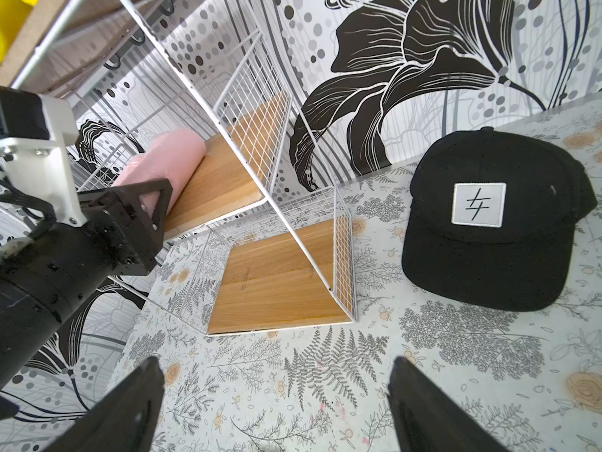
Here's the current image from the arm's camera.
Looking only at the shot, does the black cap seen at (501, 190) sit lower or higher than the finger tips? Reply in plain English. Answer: The black cap seen at (501, 190) is higher in the shot.
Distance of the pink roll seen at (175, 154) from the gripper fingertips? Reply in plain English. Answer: The fingertips are 11.5 in from the pink roll seen at (175, 154).
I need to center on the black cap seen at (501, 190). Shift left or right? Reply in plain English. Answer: Pretty sure it's right.
